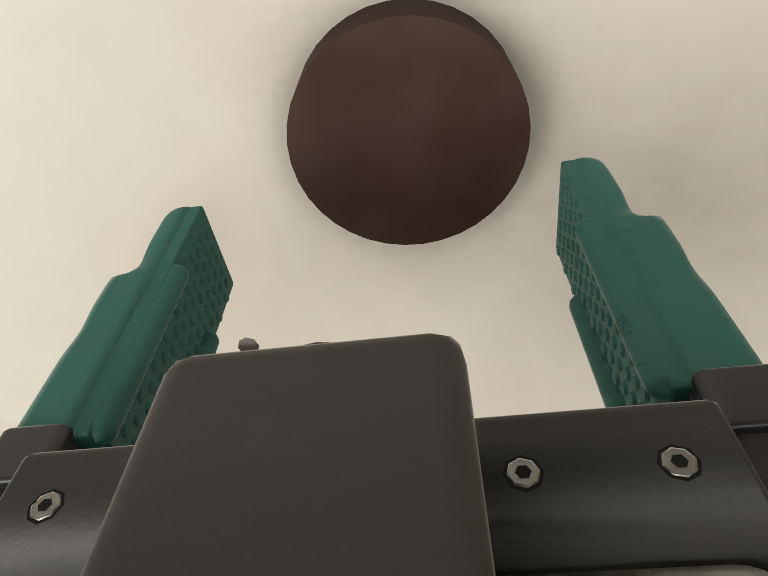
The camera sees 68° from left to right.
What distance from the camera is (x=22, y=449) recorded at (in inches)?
3.62

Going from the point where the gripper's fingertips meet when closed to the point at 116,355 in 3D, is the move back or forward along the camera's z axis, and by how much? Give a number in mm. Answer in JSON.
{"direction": "back", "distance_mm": 47}

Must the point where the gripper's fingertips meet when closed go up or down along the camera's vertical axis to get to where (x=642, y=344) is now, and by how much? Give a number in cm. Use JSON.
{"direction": "down", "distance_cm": 2.6}

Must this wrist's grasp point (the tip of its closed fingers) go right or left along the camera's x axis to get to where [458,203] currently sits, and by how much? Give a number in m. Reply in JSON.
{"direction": "right", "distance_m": 0.027}

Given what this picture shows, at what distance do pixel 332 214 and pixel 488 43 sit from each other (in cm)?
7.7

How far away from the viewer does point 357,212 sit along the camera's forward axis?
0.203 m

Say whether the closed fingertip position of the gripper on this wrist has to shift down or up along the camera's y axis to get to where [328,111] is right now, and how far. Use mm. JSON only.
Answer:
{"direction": "up", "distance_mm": 39}

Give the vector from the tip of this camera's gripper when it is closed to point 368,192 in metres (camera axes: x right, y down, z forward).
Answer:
(-0.005, -0.016, 0.040)

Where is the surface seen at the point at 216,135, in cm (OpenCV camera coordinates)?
(-6.1, -5.6, 20.6)

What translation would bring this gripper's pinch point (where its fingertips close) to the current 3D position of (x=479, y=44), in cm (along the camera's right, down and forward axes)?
(2.8, -5.5, 0.8)

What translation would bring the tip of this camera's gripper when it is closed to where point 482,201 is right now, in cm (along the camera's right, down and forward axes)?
(3.5, -1.4, 4.2)

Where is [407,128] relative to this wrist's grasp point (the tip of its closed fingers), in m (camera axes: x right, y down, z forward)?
(0.008, -0.035, 0.025)

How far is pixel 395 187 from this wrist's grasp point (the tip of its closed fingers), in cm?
4.3

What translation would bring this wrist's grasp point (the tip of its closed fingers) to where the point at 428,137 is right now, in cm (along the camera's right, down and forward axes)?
(1.5, -3.2, 2.7)

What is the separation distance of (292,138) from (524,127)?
0.248 feet

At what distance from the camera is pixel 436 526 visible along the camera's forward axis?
1.61 inches

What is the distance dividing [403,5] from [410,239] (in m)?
0.078

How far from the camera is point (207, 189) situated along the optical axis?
22.1 centimetres

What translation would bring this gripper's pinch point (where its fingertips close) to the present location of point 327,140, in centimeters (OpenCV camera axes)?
(-1.8, -3.2, 2.8)

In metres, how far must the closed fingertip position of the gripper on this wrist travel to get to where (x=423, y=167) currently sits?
0.044
